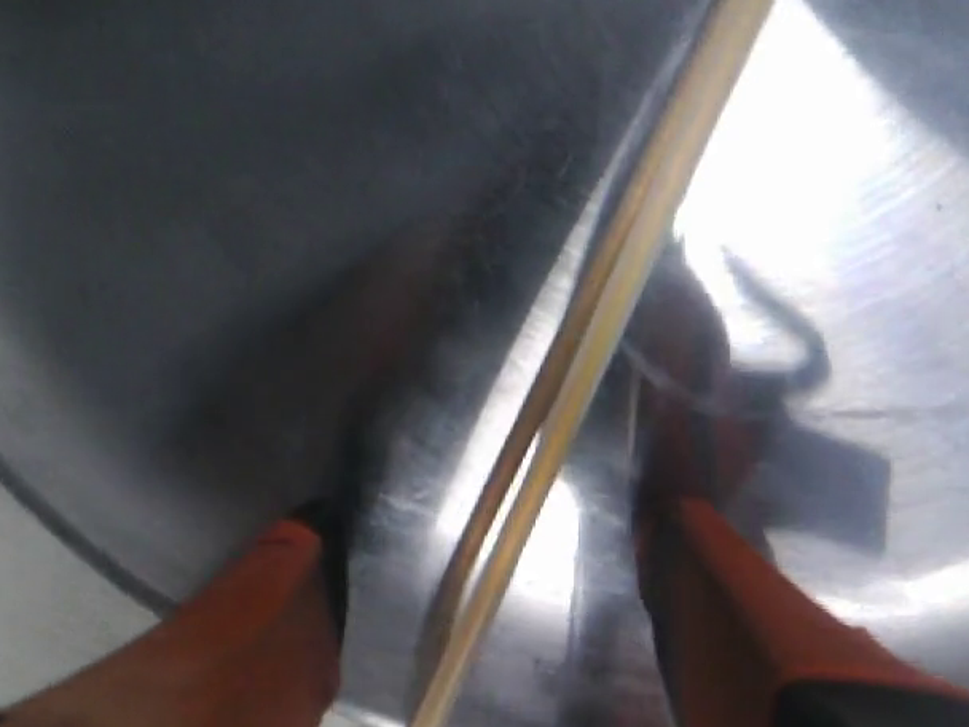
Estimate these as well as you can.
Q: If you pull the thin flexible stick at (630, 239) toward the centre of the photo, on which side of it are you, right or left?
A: Left.
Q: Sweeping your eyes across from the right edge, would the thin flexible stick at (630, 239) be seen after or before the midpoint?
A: Before.
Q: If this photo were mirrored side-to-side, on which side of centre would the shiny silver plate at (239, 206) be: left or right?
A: Right.
